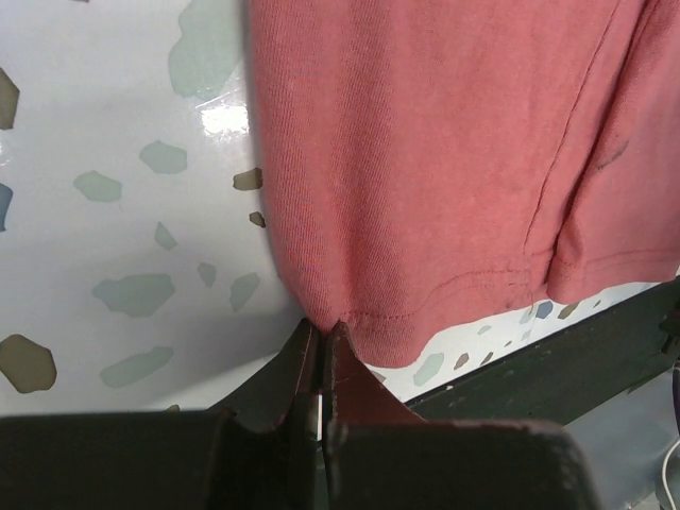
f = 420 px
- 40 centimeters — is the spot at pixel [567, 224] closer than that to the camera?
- yes
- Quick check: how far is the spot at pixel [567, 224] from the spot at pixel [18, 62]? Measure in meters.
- I'd say 0.200 meters.
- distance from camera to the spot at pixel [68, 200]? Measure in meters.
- It's about 0.095 meters away.
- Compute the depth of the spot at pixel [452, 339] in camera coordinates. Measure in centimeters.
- 20.0 centimeters.
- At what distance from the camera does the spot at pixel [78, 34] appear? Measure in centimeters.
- Maybe 8.1 centimeters.
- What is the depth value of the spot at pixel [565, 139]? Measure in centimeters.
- About 16.6 centimeters from the camera.
